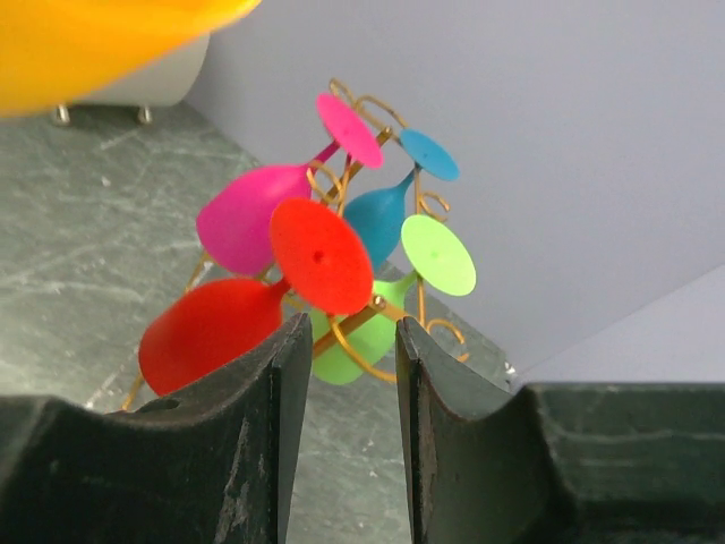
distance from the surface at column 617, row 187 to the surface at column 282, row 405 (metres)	0.75
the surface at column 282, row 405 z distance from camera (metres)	0.10
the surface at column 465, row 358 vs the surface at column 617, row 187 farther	surface at column 465, row 358
